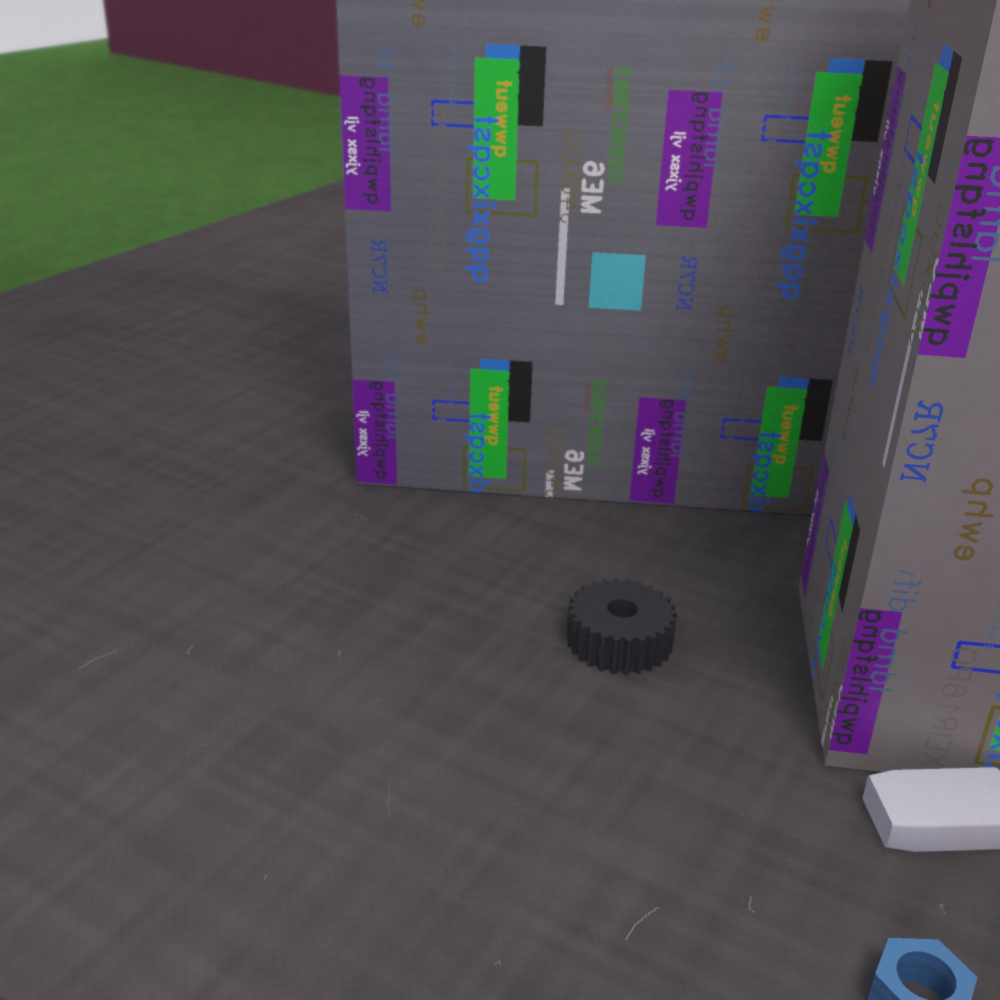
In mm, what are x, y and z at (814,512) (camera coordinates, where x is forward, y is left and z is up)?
(312, -86, -3)

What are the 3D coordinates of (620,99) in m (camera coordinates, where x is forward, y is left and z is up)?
(0.306, -0.032, 0.108)

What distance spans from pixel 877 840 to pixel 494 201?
195 millimetres

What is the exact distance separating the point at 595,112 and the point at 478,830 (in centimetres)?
19.0

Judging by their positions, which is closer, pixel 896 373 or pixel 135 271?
pixel 896 373

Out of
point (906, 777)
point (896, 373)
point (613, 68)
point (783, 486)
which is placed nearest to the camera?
point (896, 373)

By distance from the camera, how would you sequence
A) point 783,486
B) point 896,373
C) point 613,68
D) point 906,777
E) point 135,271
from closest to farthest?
point 896,373, point 906,777, point 613,68, point 783,486, point 135,271

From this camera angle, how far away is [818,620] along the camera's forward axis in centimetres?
29.0

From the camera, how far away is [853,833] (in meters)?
0.247

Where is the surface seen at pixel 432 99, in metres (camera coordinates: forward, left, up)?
(0.311, 0.018, 0.109)

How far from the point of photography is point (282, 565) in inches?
13.08

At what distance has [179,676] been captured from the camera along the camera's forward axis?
287mm

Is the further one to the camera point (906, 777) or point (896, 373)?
point (906, 777)

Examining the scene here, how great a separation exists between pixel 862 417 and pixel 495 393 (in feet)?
0.417

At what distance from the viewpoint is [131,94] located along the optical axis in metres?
4.019

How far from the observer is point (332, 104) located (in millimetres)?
3959

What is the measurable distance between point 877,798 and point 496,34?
21.3 centimetres

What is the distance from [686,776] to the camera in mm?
261

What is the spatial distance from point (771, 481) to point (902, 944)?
172 mm

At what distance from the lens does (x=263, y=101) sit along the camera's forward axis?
13.035ft

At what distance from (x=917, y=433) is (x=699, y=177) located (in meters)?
0.124

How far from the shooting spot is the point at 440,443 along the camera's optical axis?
1.192 ft

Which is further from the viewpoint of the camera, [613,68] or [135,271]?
[135,271]
